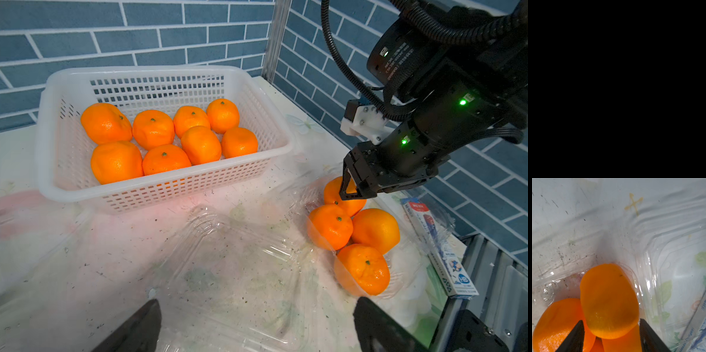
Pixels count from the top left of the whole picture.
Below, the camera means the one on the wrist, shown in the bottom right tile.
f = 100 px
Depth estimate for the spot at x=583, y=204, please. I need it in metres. It's roughly 0.121 m from the lens.
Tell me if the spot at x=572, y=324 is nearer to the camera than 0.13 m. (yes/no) yes
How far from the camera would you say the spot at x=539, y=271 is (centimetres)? Close to 12.9 cm.
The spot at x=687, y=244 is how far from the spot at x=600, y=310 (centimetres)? Approximately 15.8 cm.
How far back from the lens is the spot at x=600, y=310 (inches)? Depth: 3.3 in.
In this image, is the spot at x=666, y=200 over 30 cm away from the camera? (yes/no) no
